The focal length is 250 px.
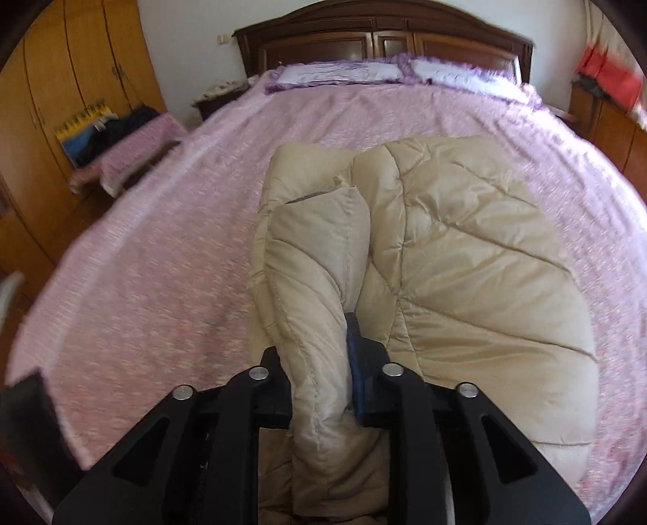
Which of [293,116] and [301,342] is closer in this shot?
[301,342]

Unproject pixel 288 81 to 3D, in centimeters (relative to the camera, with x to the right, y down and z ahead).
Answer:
(-16.2, -91.7, 100.0)

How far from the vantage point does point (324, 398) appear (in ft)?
0.24

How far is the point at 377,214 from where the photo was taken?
160 mm

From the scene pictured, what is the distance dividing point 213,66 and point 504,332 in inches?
87.17

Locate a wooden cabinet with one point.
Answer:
(607,117)

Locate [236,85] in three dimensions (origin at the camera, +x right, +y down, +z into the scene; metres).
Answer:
(-0.590, -1.258, 1.348)

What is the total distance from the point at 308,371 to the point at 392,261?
93 mm

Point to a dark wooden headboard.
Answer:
(384, 40)

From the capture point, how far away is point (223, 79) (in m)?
1.44

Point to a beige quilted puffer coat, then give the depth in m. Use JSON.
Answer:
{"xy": [465, 259], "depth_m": 0.140}

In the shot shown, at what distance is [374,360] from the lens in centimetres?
8.3

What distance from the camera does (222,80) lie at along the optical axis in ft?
4.75

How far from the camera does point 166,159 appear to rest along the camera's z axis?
0.62 metres

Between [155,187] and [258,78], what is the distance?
1350mm

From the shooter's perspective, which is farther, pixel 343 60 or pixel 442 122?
pixel 343 60

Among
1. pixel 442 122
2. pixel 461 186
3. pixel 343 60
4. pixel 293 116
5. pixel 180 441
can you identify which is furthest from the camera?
pixel 343 60

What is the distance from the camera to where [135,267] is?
0.28 metres

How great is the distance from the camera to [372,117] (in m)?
0.53

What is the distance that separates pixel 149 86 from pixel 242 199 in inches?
86.69
